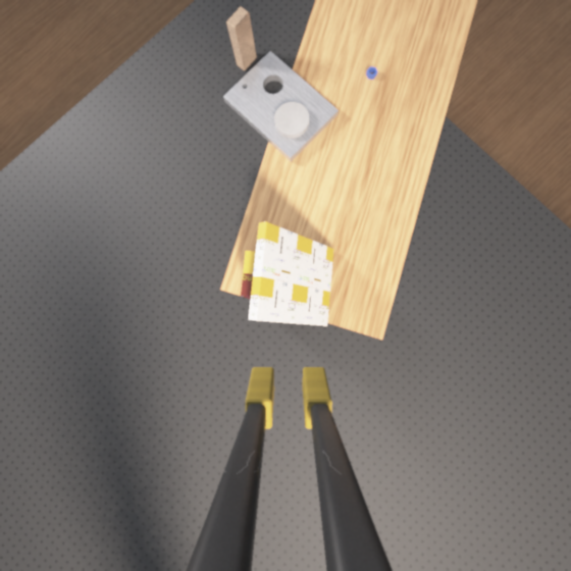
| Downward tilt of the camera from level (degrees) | 84° |
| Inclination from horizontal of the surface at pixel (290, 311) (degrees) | 50° |
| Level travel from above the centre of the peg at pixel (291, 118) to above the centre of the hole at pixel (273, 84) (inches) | 2 in |
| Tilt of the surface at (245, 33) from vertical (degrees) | 0° |
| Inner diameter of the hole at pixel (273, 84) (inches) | 1 in |
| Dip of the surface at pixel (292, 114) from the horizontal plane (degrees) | 0° |
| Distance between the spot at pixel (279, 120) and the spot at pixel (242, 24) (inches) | 4 in |
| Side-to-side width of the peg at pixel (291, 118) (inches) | 2 in |
